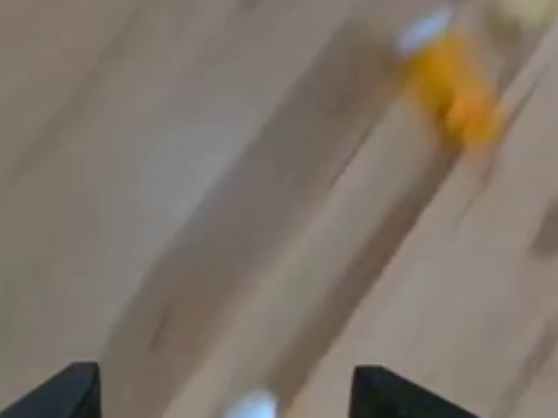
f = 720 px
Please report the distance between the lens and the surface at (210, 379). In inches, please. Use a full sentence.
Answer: The camera sees the surface at (210, 379) at a depth of 11.9 inches.
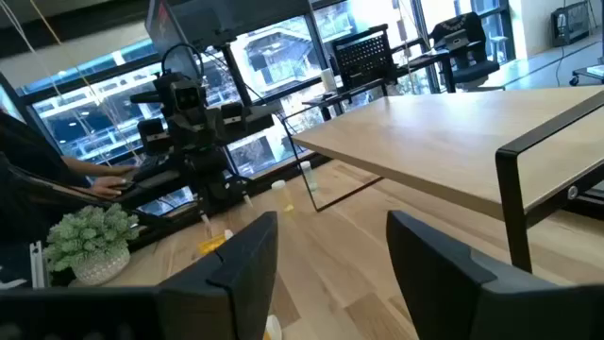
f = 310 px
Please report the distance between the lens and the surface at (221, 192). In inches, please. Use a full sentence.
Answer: The camera sees the surface at (221, 192) at a depth of 28.6 inches.
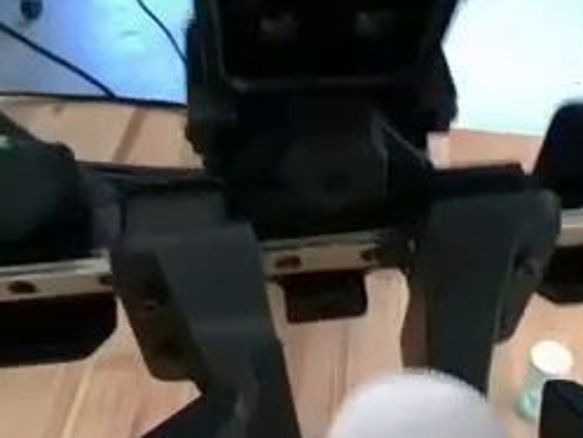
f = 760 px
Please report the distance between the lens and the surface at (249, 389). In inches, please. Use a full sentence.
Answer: The camera sees the surface at (249, 389) at a depth of 5.9 inches.
